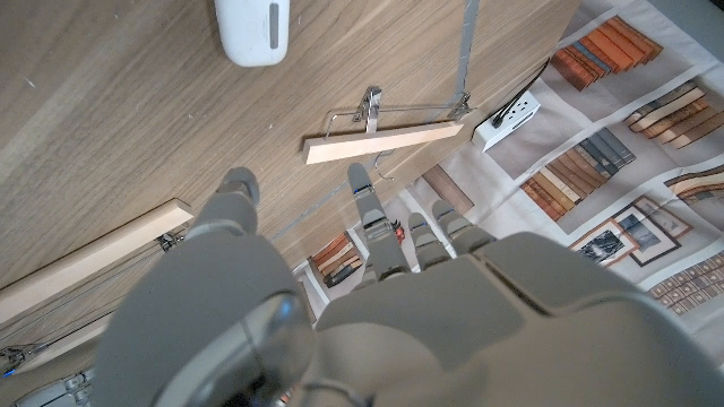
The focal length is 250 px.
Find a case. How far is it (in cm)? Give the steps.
Pixel: (255, 28)
Opposite edges: (220, 33), (287, 33)
Size in pixels = 287 - 220 = 67 px
Actual size ≈ 4.2 cm
Depth = focal length × actual size / size in pixels = 250 × 4.2 / 67 = 15.7 cm
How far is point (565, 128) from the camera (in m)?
0.591
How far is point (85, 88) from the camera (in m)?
0.156
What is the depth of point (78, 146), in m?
0.180
